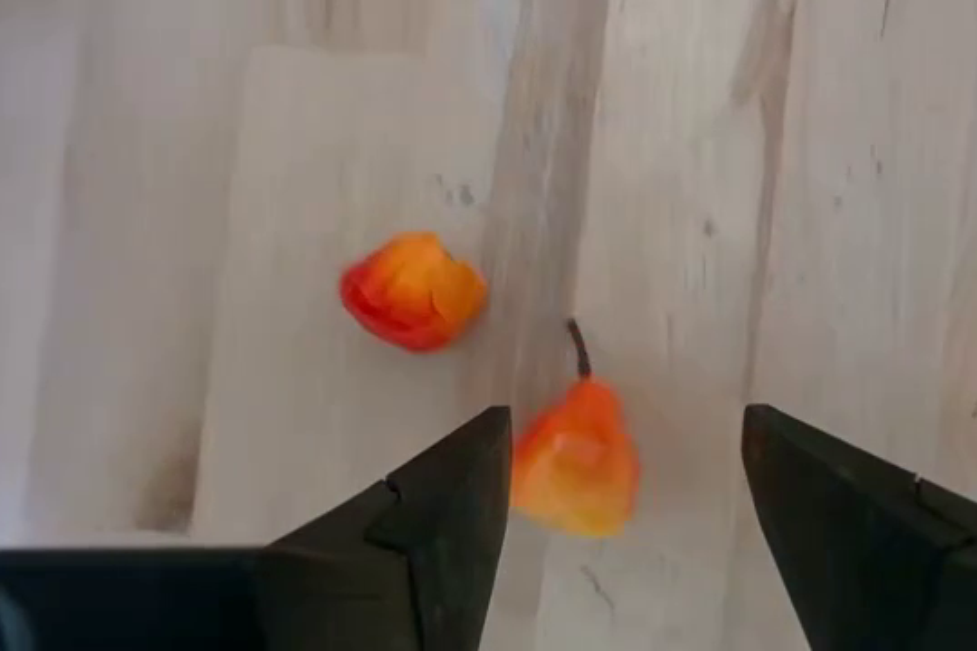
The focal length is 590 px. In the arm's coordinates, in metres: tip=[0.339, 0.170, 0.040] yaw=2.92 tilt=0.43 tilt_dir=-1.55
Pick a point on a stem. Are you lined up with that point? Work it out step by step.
Stem: at (572, 324)
Spot straight below the gripper: (625, 416)
Offset right in the picture ≈ -0.013 m
Offset up in the picture ≈ 0.022 m
Picture right, in the arm's axes = (cos(yaw), sin(yaw)) = (cos(2.92), sin(2.92)) = (-0.976, 0.220)
Picture up, in the arm's axes = (-sin(yaw), cos(yaw)) = (-0.220, -0.976)
Move = offset right × picture right + offset up × picture up = -0.013 × (-0.976, 0.220) + 0.022 × (-0.220, -0.976) = (0.008, -0.024) m
New position = tip + move = (0.339, 0.170) + (0.008, -0.024) = (0.347, 0.146) m
Distance to move = √(0.008² + (-0.024)²) = 0.025 m
Lined up (within 0.02 m)? 0.025 ≥ 0.02, so no
